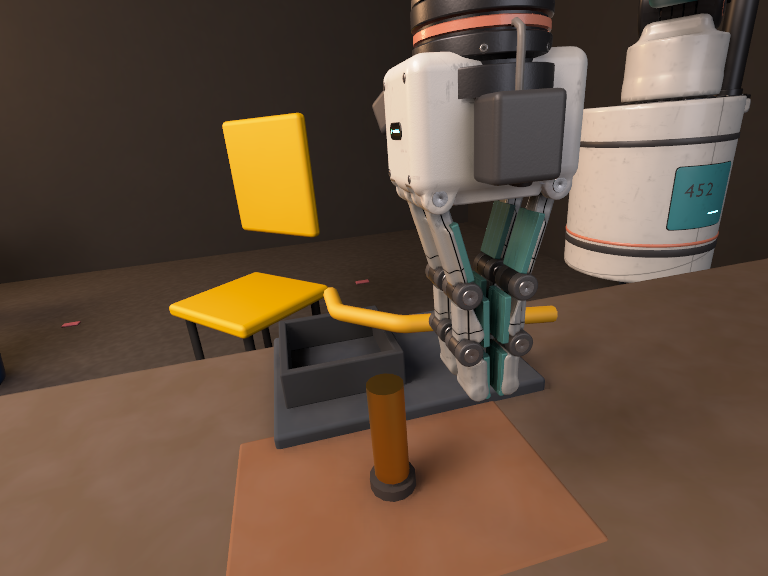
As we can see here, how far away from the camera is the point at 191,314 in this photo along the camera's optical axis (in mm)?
1538

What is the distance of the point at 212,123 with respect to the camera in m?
3.782

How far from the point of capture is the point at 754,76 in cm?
174.3

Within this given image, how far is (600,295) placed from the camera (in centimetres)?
56.1

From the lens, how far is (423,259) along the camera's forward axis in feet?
11.558

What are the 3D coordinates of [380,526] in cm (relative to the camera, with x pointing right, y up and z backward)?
(-0.2, -14.8, -25.9)

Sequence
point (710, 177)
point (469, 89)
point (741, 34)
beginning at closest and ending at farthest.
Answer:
1. point (469, 89)
2. point (710, 177)
3. point (741, 34)

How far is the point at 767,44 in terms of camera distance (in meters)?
1.681

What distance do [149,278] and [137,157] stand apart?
1.105 meters

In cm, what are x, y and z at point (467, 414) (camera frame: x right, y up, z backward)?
(7.0, -10.7, -35.2)

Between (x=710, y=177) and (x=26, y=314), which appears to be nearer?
(x=710, y=177)

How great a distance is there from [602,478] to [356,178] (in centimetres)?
418.6

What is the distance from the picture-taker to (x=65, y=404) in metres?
0.413

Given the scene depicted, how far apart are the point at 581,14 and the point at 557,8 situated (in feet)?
0.883

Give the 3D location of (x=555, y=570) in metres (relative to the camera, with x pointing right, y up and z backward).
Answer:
(0.093, -0.154, -0.227)

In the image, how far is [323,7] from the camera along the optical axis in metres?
3.694

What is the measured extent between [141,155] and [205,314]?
2.985 metres

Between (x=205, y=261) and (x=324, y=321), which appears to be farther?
(x=205, y=261)

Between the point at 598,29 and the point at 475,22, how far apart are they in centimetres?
301.3

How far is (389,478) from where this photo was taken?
274 mm

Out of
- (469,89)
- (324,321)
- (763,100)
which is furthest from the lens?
(763,100)

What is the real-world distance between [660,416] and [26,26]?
4711 mm

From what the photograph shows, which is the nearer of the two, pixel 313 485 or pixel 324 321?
pixel 313 485
